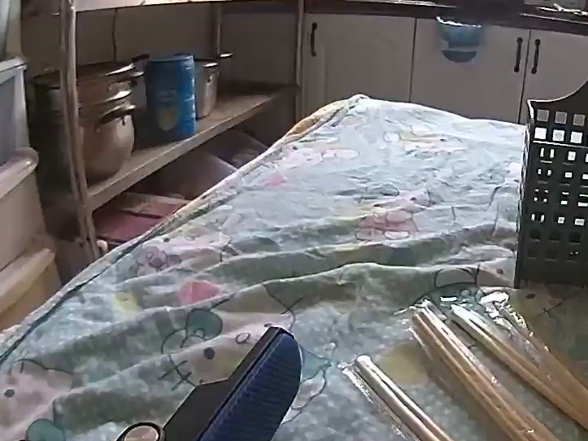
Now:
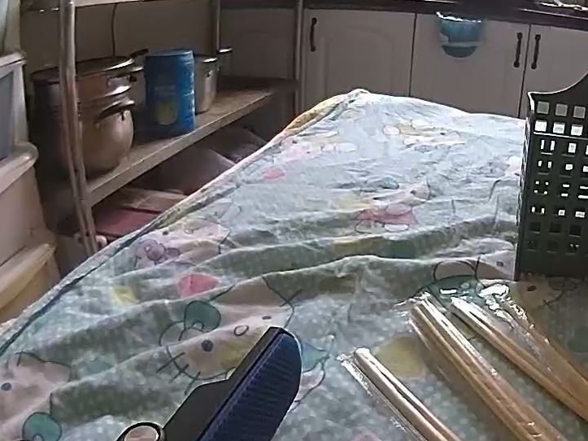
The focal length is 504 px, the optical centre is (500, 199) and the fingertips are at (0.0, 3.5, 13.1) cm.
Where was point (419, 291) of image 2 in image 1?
[419, 299]
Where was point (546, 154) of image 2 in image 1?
[545, 162]
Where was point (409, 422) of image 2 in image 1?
[410, 430]
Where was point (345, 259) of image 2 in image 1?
[346, 266]
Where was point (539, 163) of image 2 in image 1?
[539, 171]
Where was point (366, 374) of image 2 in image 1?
[368, 382]
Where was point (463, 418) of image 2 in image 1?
[464, 426]
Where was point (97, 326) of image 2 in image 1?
[99, 333]
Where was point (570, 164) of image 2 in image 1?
[569, 172]
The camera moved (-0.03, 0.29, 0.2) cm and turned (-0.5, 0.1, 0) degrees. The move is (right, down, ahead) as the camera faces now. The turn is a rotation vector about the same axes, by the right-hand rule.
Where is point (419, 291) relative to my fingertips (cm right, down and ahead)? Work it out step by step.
Same point in image 1: (419, 299)
Lens distortion: small
With the camera's turn undone = (419, 299) rotated by (0.5, -0.1, 0) degrees = (418, 294)
Parallax in y = 294 - 291 = 3 px, too small to triangulate
Depth ≈ 32.7 cm
Right of the camera ≈ -5.4 cm
Down from the camera ≈ 6.1 cm
From the fingertips = (right, down, depth) - fingertips = (-5.4, 6.1, 32.7) - (0.0, 3.5, 13.1) = (-5.4, 2.6, 19.6) cm
Between the fingers? no
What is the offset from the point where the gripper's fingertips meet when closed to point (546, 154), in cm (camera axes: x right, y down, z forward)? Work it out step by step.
Same point in image 1: (545, 162)
Lens distortion: small
With the camera's turn undone = (545, 162) rotated by (0.5, -0.1, 0) degrees = (544, 158)
Parallax in y = 158 - 154 = 4 px, too small to triangulate
Depth ≈ 33.0 cm
Right of the camera = (x - centre x) * depth / focal length = (546 - 500) * 33.0 / 504 = 3.0 cm
Down from the camera = (y - centre y) * depth / focal length = (154 - 199) * 33.0 / 504 = -2.9 cm
From the fingertips = (right, down, depth) - fingertips = (3.0, -2.9, 33.0) - (0.0, 3.5, 13.1) = (3.0, -6.4, 19.9) cm
Between the fingers? no
